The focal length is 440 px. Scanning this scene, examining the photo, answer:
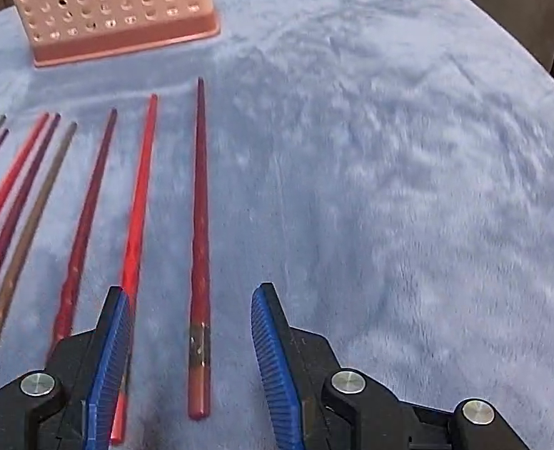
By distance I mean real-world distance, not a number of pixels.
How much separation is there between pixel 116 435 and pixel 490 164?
23.9 cm

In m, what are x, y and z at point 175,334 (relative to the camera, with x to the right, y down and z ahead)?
(-0.042, 0.047, 0.180)

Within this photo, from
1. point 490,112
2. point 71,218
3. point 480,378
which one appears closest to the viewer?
point 480,378

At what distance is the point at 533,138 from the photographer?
10.26 inches

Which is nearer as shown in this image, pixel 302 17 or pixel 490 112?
pixel 490 112

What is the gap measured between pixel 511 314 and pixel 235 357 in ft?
0.406

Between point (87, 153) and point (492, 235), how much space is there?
0.805 feet

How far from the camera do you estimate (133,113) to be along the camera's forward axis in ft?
0.958

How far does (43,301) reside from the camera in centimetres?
18.9

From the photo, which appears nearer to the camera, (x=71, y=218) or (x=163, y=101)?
(x=71, y=218)

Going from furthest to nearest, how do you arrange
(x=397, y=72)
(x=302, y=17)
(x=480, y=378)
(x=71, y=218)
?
(x=302, y=17), (x=397, y=72), (x=71, y=218), (x=480, y=378)

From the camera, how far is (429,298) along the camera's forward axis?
0.185m

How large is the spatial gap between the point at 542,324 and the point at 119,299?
17.8 centimetres

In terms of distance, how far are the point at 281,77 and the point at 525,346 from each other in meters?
0.241

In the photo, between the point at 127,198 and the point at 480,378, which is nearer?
the point at 480,378

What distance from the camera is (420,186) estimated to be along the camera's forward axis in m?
0.232

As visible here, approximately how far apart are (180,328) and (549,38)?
3.832ft

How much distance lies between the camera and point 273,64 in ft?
1.071

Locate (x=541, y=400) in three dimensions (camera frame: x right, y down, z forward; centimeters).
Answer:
(11.3, 7.3, 15.0)

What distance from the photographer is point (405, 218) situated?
0.217m

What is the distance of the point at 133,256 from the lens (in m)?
0.202

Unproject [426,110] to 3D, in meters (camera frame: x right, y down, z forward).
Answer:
(0.103, -0.074, 0.281)

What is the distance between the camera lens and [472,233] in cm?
20.9
